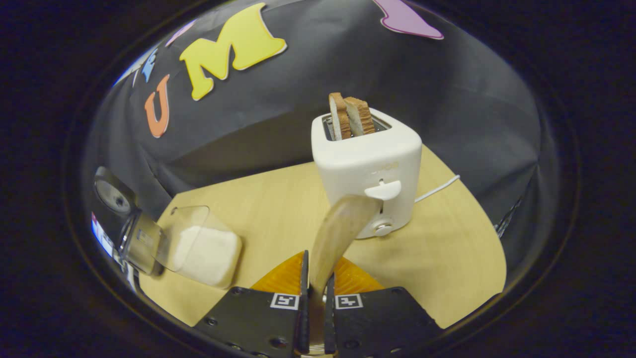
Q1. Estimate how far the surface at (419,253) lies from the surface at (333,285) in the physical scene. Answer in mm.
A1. 171 millimeters.

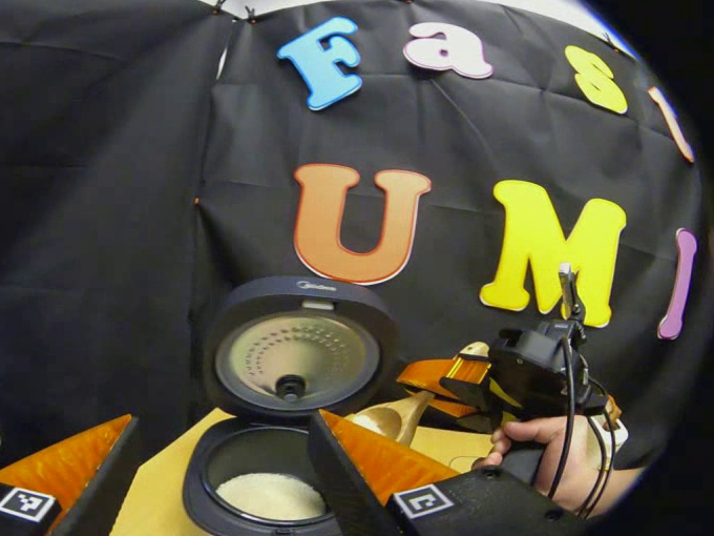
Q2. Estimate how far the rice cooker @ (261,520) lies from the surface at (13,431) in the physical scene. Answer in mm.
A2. 824 millimeters.

